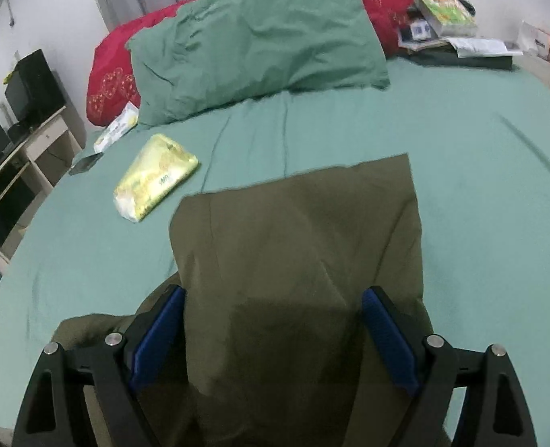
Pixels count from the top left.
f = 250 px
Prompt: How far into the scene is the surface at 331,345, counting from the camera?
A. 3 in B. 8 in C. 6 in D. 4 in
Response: D.

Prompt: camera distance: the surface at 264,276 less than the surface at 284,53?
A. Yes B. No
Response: A.

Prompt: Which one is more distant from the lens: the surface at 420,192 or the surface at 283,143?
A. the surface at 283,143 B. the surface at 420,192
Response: A.

